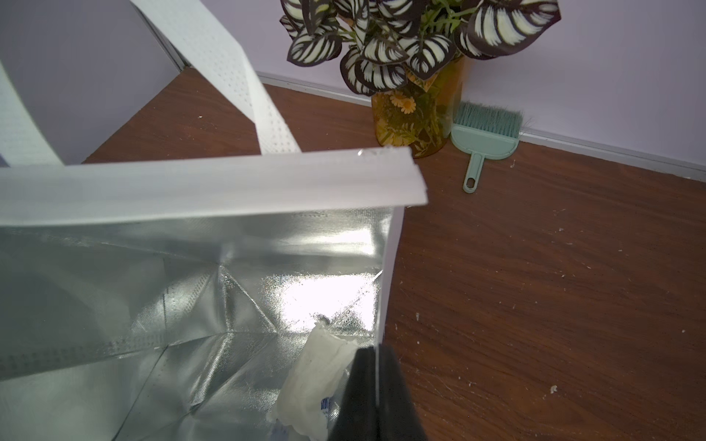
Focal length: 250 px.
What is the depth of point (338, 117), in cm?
53.7
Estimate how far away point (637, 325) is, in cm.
30.8
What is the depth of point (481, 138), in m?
0.457
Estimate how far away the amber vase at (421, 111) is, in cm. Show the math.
Physical size ≈ 14.0 cm
Edge pixels: (374, 123), (459, 102)
Size in pixels = √((459 - 374)² + (123 - 102)²) = 88 px
Distance from the camera = focal length · physical size / size in pixels = 250 · 14.0 / 88 = 39.8 cm
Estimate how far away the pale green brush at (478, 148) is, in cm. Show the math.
Physical size ≈ 9.9 cm
Edge pixels: (454, 144), (509, 155)
Size in pixels = √((509 - 454)² + (155 - 144)²) = 56 px
Distance from the camera = focal length · physical size / size in pixels = 250 · 9.9 / 56 = 44.2 cm
